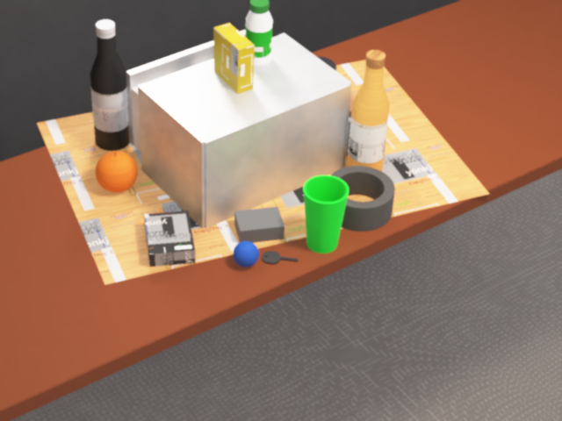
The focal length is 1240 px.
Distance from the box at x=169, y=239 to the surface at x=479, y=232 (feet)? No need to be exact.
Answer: 5 ft
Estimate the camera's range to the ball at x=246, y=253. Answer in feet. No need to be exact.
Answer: 6 ft
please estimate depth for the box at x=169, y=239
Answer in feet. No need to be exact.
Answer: 6 ft
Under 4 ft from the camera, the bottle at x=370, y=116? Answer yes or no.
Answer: No
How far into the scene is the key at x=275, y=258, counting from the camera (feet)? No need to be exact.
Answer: 6 ft
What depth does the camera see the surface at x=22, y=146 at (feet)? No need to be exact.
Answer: 8 ft
